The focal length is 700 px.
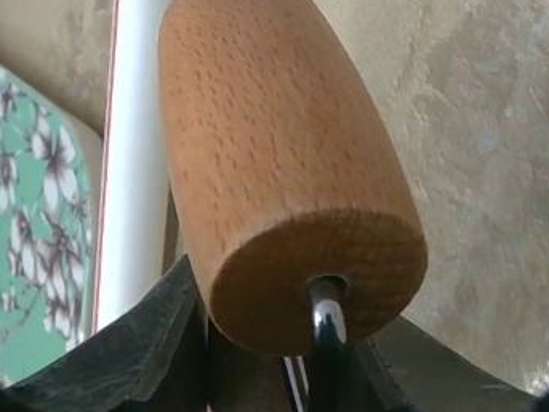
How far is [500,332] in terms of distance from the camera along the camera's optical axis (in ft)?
0.55

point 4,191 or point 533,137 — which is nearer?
point 533,137

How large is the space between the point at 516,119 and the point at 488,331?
5.1 centimetres

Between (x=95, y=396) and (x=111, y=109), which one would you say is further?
(x=111, y=109)

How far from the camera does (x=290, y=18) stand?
9.3 cm

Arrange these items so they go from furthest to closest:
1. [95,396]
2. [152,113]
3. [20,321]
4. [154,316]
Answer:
[20,321] → [152,113] → [154,316] → [95,396]

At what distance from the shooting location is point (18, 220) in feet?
1.29

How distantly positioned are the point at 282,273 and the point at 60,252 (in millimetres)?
295

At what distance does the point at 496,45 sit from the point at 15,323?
1.124 ft

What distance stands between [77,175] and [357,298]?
0.867ft

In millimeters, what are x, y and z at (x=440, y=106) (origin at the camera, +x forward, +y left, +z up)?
(171, -41, 25)

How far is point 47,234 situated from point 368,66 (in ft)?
0.76

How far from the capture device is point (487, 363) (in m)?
0.17

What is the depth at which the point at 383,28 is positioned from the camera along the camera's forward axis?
18.2 cm

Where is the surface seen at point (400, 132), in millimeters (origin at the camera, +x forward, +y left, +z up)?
(182, -33, 19)

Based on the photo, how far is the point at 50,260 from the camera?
36.3 centimetres

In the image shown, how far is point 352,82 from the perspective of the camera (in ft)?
0.30

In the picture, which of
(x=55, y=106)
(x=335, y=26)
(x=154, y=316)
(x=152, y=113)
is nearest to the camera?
(x=154, y=316)

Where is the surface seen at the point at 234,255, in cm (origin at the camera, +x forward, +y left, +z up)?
(7.4, 0.4, -0.5)

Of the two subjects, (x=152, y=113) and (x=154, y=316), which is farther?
(x=152, y=113)

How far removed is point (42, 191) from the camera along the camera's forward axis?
0.36 meters

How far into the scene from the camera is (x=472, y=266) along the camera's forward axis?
0.17 metres

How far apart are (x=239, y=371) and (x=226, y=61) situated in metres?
0.04
